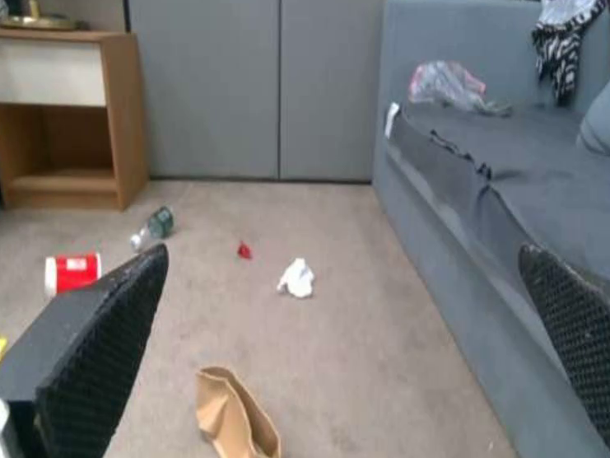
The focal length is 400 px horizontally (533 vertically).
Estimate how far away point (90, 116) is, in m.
1.454
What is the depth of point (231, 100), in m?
1.516
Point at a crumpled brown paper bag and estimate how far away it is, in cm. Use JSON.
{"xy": [236, 430], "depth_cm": 58.1}
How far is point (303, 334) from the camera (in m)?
0.859
